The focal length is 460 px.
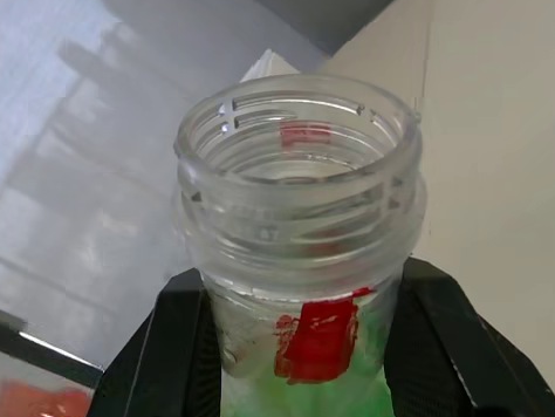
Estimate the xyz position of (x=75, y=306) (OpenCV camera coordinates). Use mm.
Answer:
(-306, 148, 682)

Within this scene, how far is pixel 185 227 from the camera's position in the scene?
0.069 m

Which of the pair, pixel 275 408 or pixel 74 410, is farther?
pixel 74 410

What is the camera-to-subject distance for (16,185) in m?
0.693

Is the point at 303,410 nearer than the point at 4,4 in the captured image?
Yes

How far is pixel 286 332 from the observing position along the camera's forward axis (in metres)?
0.070

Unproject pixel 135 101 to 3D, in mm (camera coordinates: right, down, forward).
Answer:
(-256, -192, 829)

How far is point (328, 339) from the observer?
0.070m

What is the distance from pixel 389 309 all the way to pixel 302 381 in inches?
0.73

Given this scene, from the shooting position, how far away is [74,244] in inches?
28.07

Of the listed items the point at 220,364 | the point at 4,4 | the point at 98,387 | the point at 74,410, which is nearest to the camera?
the point at 98,387

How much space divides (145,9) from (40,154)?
0.345 meters

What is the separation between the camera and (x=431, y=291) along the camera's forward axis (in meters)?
0.075

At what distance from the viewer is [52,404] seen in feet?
1.274

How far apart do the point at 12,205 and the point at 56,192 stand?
6.9 centimetres

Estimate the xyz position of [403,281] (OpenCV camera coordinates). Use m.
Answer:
(0.021, 0.012, 0.078)

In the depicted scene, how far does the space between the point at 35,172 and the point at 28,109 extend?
106mm

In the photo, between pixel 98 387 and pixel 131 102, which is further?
pixel 131 102

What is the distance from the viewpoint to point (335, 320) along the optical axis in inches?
2.69

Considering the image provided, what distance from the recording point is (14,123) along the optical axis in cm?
71.4

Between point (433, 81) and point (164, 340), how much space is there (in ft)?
1.573

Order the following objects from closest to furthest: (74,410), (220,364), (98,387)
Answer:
1. (98,387)
2. (220,364)
3. (74,410)
